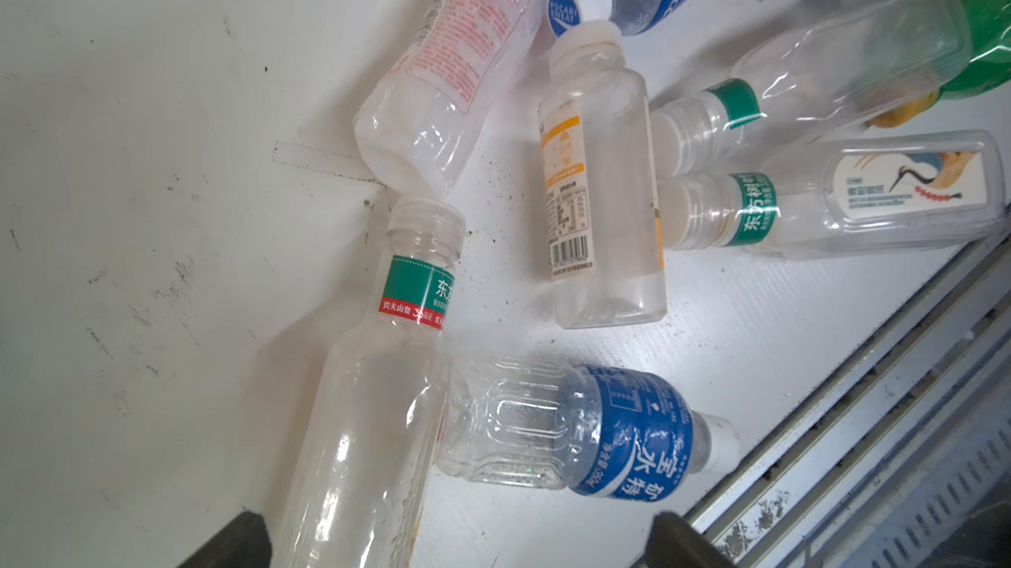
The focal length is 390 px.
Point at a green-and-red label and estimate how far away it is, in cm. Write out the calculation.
Pixel: (417, 286)
Endpoints: (385, 282), (449, 300)
Size in pixels = sqrt((449 - 385)**2 + (300 - 282)**2) = 66 px
True size ~ 3.2 cm
Distance = focal length * true size / size in pixels = 390 * 3.2 / 66 = 18.9 cm
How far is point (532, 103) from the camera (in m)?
0.244
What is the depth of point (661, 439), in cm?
18.4
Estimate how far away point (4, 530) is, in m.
0.205
